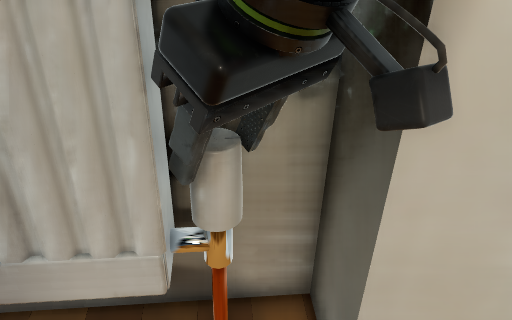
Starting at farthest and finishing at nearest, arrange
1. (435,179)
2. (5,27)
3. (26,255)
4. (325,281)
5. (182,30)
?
(325,281), (26,255), (435,179), (5,27), (182,30)

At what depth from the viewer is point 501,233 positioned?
290 mm

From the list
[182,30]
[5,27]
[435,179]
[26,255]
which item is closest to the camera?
[182,30]

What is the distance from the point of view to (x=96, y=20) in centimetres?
21.7

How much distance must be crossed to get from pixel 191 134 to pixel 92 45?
2.94 inches

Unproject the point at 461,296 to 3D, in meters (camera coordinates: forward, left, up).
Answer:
(0.324, -0.166, -0.110)

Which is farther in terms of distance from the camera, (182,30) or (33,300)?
(33,300)

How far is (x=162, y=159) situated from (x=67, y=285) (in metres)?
0.124

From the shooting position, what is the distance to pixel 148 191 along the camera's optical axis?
0.908 feet

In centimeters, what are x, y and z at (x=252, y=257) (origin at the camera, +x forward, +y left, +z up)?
(45.8, 0.4, -11.1)

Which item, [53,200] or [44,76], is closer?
[44,76]

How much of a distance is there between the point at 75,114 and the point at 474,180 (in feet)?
0.840

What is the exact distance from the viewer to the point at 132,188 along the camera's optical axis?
27.4cm

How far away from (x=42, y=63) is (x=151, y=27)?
79mm

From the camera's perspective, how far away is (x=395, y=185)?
25.8 centimetres

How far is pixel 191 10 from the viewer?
0.626ft

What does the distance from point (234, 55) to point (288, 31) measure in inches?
1.09

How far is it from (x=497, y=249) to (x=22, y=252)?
35.2 centimetres

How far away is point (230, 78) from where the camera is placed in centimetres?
18.4

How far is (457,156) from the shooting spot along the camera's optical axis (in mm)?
251

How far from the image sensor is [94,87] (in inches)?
9.46

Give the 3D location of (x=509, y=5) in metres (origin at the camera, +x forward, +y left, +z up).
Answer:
(0.204, -0.129, 0.079)

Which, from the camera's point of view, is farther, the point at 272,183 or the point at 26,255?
the point at 272,183
